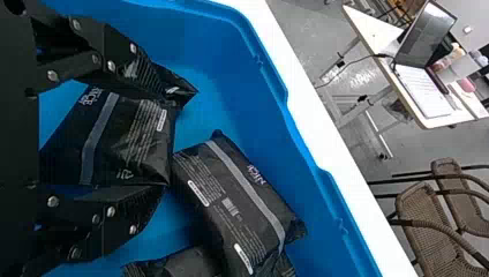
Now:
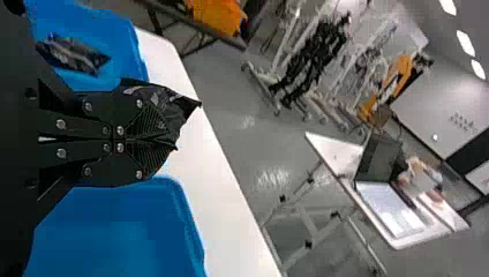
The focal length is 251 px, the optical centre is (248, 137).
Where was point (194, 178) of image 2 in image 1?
hidden
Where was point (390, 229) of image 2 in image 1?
[422, 110]
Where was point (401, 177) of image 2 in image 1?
[438, 63]
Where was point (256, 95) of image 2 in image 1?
out of view
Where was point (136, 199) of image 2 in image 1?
[199, 33]
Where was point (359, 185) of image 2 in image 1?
[397, 66]
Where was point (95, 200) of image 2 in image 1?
[155, 27]
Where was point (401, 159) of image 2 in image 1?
[447, 42]
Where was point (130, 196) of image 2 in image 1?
[193, 29]
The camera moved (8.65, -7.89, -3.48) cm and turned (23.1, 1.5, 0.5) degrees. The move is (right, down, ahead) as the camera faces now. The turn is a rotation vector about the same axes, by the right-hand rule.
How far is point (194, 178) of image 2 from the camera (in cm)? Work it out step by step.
Match in image 1: hidden, so can't triangulate
Estimated depth ≈ 49.3 cm
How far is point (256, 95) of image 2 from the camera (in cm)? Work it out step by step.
Match in image 1: out of view, so can't triangulate
Estimated depth ≈ 326.7 cm
